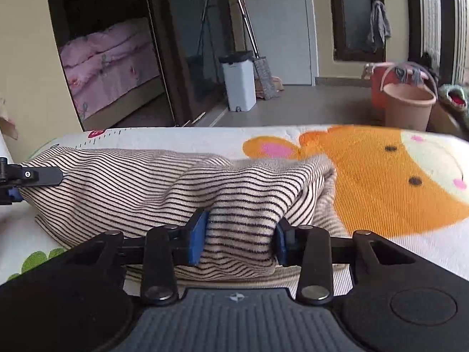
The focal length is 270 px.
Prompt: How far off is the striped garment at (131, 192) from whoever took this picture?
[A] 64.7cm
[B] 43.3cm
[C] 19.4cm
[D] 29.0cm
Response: [C]

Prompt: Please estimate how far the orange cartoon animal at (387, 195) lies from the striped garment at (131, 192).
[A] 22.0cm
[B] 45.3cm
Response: [A]

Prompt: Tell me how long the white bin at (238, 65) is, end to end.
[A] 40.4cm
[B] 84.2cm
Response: [A]

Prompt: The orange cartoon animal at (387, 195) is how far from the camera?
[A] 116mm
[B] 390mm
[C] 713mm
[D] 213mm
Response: [D]

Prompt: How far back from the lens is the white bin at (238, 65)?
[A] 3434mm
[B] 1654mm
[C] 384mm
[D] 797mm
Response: [B]

